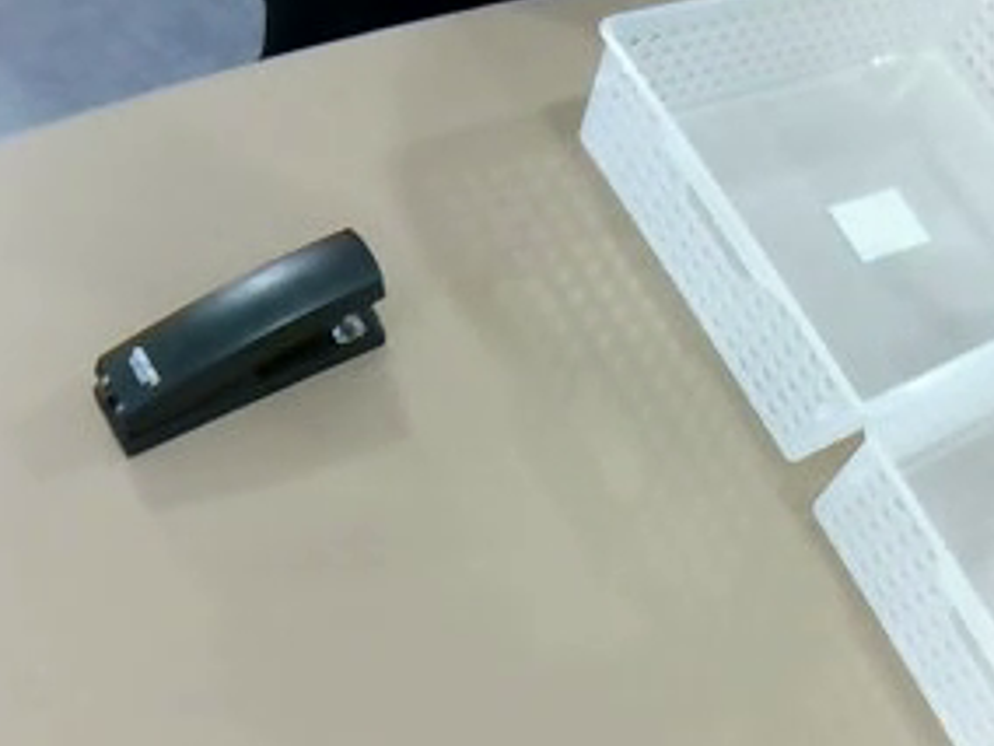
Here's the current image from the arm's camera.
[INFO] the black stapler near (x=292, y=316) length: 11.6 cm
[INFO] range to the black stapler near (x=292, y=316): 46.7 cm
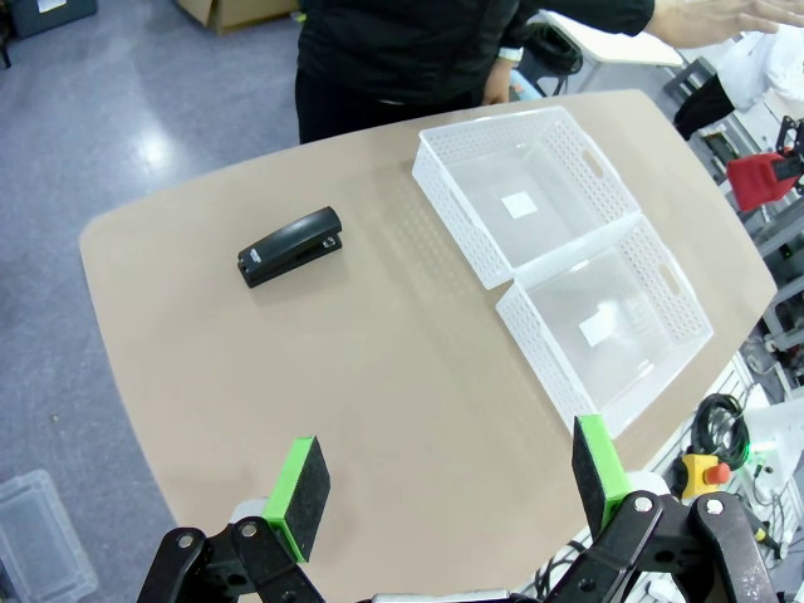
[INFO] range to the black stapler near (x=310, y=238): 46.8 cm
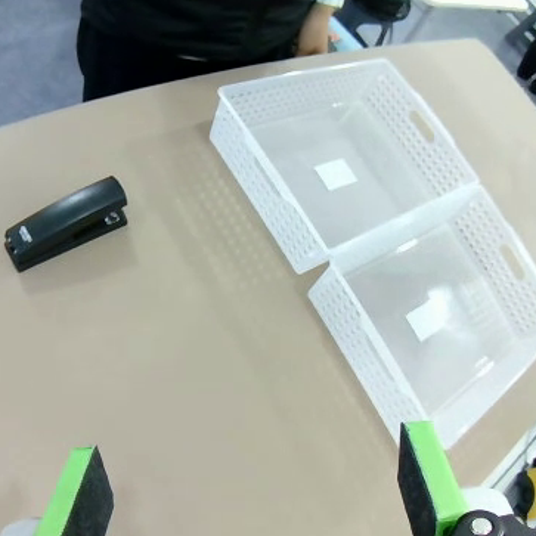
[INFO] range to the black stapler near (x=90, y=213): 46.8 cm
